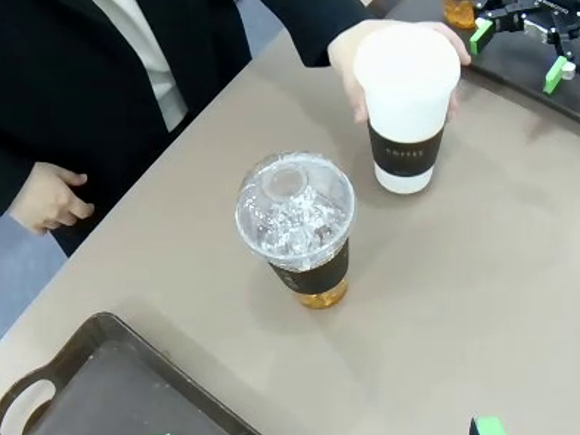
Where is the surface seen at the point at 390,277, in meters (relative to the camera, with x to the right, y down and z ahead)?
(0.100, 0.059, 0.523)

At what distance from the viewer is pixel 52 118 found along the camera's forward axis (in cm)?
58.3

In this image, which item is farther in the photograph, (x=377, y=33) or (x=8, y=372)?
(x=8, y=372)

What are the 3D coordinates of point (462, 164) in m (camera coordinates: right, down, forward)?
(0.192, -0.061, 0.574)

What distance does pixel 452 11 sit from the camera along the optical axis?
66.1cm

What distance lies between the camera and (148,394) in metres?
0.499

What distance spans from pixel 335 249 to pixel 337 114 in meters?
0.281

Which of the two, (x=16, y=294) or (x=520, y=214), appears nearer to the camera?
(x=520, y=214)

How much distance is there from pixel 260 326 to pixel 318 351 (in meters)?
0.064

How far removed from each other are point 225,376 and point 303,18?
36.9cm

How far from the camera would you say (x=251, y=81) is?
27.28 inches

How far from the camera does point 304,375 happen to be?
1.598 ft

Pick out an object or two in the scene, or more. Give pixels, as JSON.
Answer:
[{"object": "clear dome-lidded cup", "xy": [298, 230]}]

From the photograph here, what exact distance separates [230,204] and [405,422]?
30.2cm

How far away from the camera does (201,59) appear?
668 mm

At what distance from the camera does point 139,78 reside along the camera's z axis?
2.008ft

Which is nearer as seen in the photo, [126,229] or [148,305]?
[148,305]

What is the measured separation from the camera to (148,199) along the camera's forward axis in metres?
0.626
